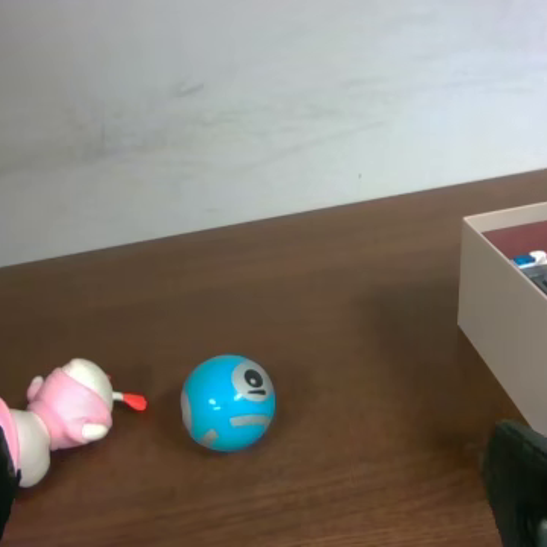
1. How much is the width of the blue ball at column 227, row 394?
[1] 9 centimeters [2] 6 centimeters
[2]
2. What's the straight distance from the blue ball at column 227, row 394 over to the pink toy at column 64, row 420?
[1] 12 centimeters [2] 24 centimeters
[1]
